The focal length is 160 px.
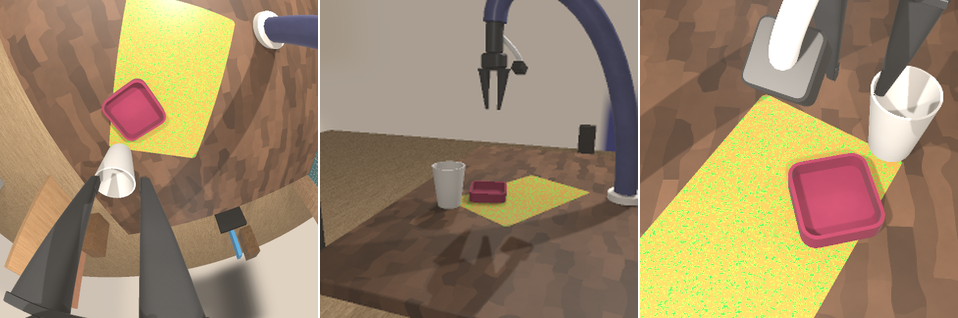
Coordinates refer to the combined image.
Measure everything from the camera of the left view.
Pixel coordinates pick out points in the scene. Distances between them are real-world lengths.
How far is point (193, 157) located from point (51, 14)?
466 mm

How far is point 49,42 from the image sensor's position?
21.4 centimetres

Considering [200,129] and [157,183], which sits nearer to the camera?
[200,129]

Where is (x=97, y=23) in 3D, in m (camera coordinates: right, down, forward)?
(-0.105, -0.252, 0.214)

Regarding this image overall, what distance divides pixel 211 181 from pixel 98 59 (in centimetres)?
42.9

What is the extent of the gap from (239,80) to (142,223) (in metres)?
0.356

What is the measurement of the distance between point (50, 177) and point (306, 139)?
196.0 cm

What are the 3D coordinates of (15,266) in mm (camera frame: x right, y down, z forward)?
(-1017, 799, 672)

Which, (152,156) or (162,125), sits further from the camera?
(152,156)

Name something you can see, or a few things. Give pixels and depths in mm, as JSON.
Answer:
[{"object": "cup", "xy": [117, 177], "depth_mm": 362}, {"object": "tray", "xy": [134, 110], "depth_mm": 324}]

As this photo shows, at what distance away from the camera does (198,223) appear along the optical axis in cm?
218.8

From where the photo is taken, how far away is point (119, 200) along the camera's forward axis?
48.6 cm

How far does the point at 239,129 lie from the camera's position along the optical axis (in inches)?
14.90

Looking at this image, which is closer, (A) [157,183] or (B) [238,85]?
(B) [238,85]

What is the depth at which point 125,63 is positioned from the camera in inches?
10.57

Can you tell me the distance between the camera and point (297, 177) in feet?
1.740

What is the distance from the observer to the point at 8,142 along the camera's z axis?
1.156 meters

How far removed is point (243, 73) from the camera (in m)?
0.295
